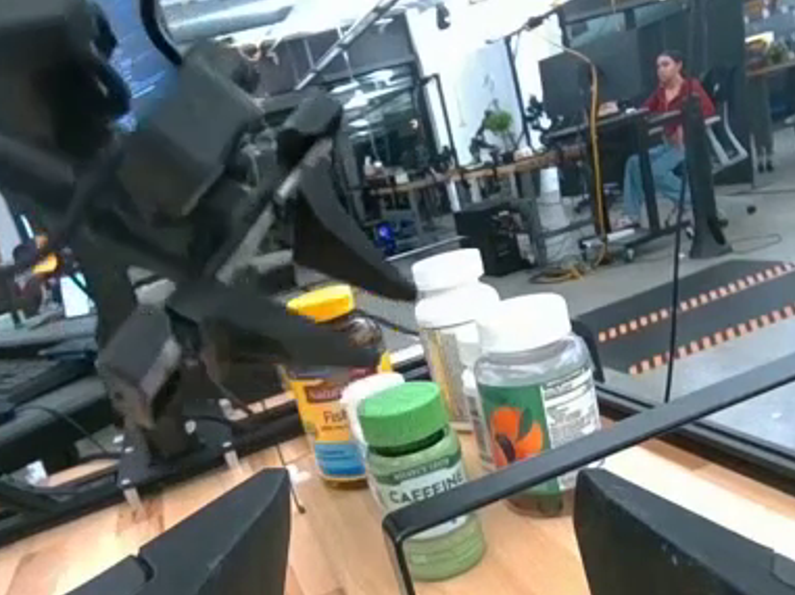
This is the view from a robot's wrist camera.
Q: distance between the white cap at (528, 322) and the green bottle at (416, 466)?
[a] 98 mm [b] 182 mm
[a]
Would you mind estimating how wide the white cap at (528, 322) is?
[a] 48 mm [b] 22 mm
[a]
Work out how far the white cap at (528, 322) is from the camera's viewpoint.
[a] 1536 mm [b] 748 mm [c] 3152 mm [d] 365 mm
[d]
